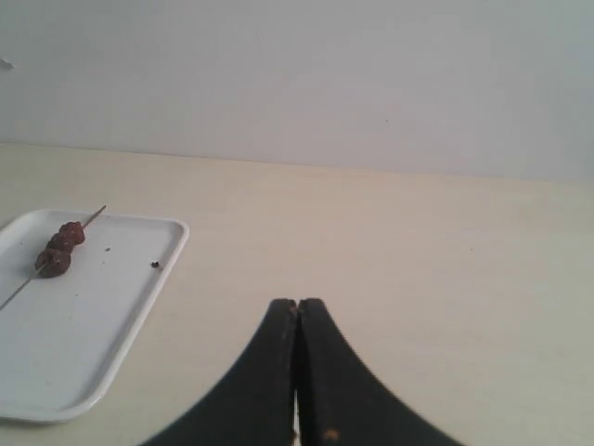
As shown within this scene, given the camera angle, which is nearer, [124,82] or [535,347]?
[535,347]

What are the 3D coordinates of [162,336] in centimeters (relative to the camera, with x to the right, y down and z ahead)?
(-10.9, 10.8, 37.6)

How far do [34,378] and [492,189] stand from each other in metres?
0.59

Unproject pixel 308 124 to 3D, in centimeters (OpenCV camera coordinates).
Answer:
(1.9, -11.5, 65.3)

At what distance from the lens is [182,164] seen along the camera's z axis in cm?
66.9

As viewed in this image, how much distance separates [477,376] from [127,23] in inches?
22.22

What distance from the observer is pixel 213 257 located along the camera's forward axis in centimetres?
47.3

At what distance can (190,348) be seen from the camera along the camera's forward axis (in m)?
0.37

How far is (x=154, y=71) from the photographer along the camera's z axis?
2.057 ft

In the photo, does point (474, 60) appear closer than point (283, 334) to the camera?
No

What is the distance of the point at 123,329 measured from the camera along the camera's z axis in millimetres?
377

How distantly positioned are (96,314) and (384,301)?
0.838 ft

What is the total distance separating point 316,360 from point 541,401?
0.34 m

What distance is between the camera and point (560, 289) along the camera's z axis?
0.46m

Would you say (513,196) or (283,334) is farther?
(513,196)

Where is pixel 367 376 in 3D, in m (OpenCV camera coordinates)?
(0.013, 0.030, 0.081)

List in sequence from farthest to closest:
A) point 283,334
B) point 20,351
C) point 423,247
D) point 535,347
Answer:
point 423,247 > point 535,347 > point 20,351 > point 283,334

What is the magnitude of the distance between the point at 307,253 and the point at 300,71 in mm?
261

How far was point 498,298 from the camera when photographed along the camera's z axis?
0.44m

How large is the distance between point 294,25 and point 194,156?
24.4 centimetres

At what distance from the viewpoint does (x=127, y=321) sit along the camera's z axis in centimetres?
38.6

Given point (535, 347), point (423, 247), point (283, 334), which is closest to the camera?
point (283, 334)

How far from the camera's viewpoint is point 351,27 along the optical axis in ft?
1.90
